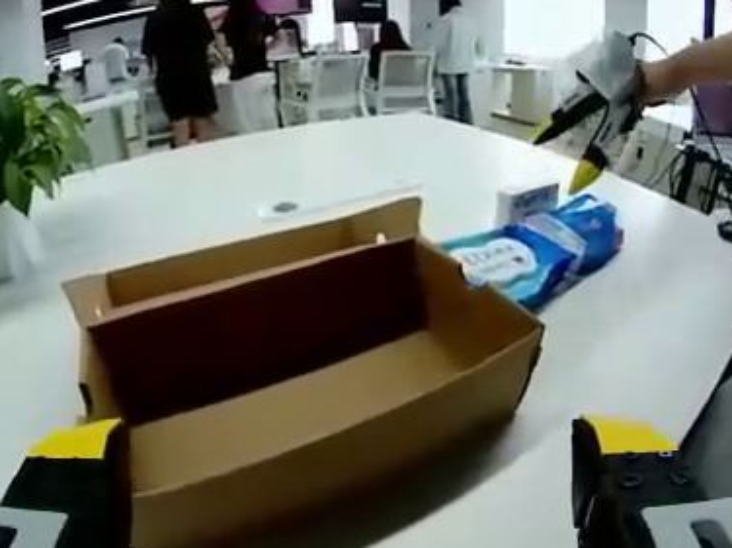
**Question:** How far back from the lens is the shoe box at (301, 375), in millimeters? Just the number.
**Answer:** 339

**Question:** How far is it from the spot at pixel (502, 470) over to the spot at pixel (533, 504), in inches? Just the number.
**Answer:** 1.4

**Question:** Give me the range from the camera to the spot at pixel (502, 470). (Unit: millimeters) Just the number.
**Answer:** 259

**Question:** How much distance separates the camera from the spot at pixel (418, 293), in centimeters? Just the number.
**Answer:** 38.0

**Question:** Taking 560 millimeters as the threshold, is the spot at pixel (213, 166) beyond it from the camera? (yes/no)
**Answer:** Yes

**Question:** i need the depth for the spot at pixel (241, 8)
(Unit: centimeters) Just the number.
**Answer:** 230.2

